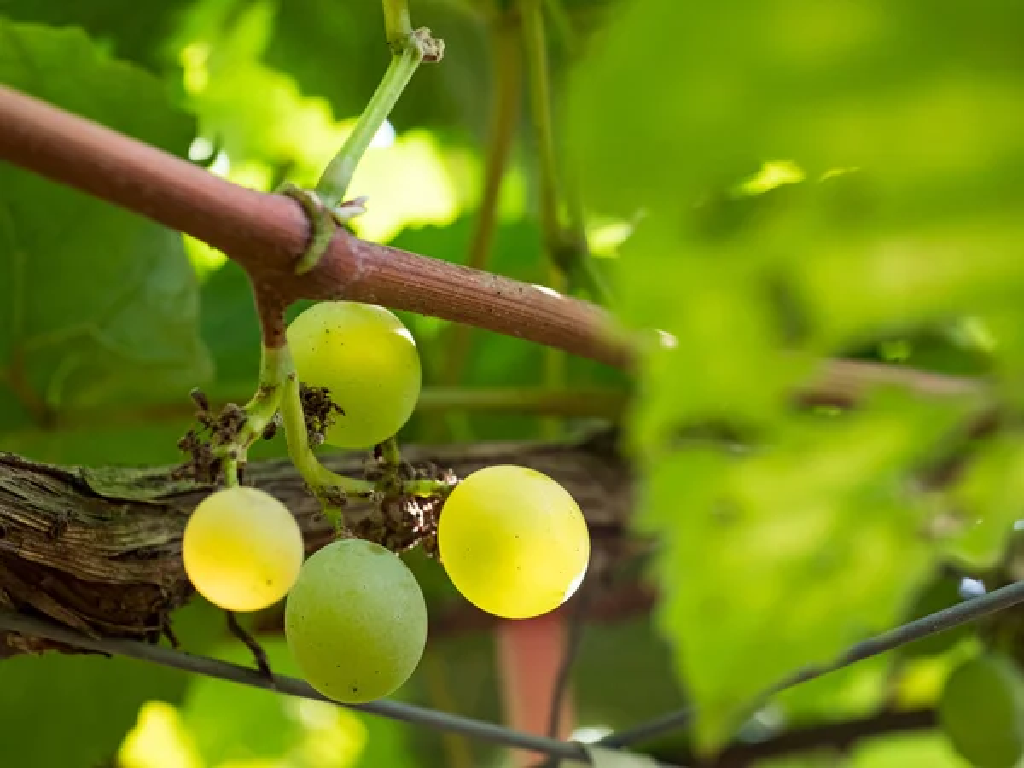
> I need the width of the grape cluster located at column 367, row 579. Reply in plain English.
I'd estimate 4 centimeters.
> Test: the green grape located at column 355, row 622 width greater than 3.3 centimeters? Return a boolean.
false
